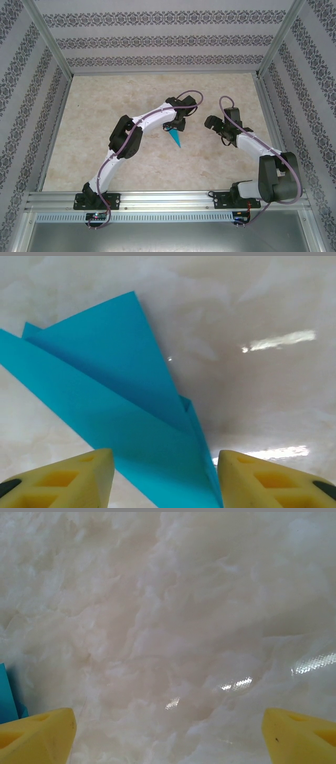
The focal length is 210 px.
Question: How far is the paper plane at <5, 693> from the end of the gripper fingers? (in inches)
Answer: approximately 8.0 in

